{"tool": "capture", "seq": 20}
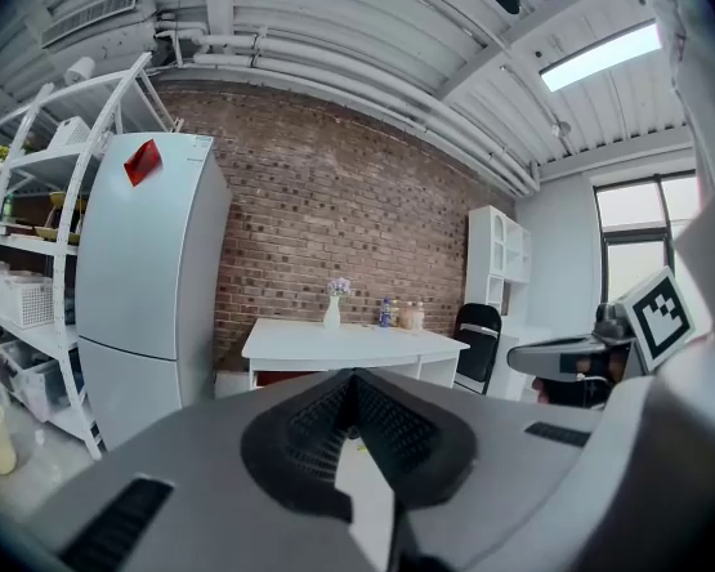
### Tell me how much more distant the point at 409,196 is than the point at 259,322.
It's 0.49m farther away.

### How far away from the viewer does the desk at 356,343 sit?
It's 0.97m away.

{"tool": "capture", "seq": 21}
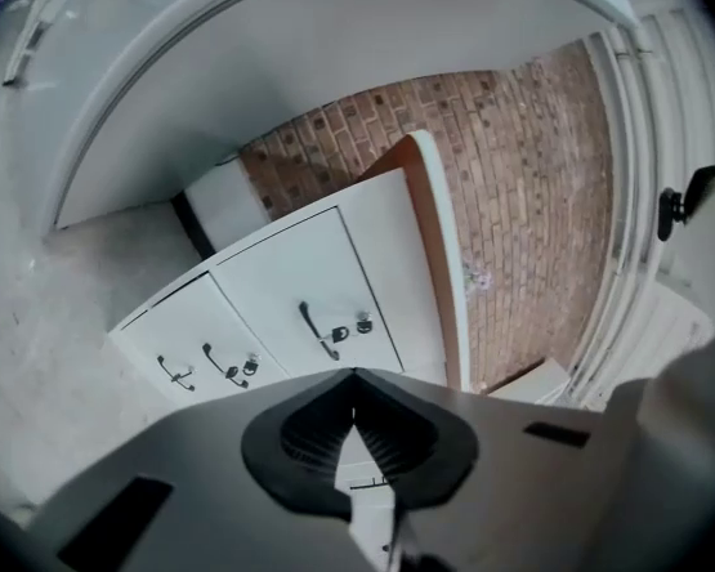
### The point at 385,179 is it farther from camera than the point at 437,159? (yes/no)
Yes.

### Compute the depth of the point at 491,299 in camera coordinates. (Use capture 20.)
The camera is 1.62m from the point at 491,299.

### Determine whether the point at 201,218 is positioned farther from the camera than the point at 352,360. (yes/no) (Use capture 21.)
Yes.

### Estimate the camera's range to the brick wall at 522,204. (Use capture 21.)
That's 0.72m.

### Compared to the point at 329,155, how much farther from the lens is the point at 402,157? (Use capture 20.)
Something like 0.25m.

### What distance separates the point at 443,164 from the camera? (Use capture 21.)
0.64m.

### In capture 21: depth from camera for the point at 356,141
Looks like 0.59m.

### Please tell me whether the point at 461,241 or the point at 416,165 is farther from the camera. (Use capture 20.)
I think the point at 461,241.

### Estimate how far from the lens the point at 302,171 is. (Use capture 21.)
Close to 0.63m.

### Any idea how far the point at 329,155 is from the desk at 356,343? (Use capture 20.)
Roughly 1.33m in a straight line.

